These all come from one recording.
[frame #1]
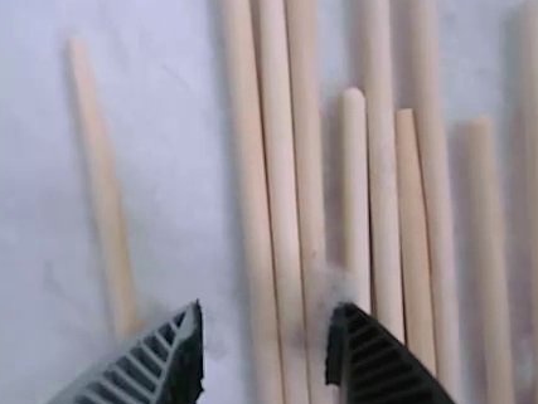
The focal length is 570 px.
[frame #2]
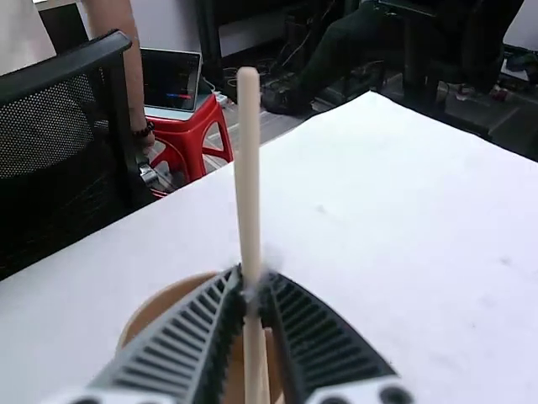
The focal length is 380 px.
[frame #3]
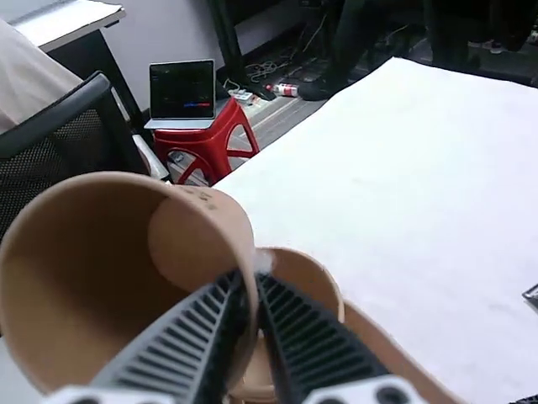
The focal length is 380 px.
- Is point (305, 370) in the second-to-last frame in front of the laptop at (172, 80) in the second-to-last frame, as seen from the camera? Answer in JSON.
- {"result": true}
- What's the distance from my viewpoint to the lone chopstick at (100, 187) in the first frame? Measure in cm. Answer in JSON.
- {"result_cm": 12.4}
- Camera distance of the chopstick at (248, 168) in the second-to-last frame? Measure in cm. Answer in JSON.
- {"result_cm": 12.4}
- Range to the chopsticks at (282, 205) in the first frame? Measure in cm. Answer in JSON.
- {"result_cm": 12.5}
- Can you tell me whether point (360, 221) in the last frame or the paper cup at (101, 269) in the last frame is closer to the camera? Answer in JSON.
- {"result": "paper cup at (101, 269) in the last frame"}
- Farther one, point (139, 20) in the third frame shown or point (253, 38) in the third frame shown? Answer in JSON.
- {"result": "point (253, 38) in the third frame shown"}
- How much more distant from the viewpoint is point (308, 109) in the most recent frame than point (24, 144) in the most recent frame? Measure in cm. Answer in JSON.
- {"result_cm": 164.1}
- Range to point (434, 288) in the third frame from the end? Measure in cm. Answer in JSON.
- {"result_cm": 12.8}
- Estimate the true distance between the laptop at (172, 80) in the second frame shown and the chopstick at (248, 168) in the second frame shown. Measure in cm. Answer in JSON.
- {"result_cm": 125.1}
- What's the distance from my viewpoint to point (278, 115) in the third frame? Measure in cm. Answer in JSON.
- {"result_cm": 220.7}
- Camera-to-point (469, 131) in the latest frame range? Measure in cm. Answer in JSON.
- {"result_cm": 52.3}
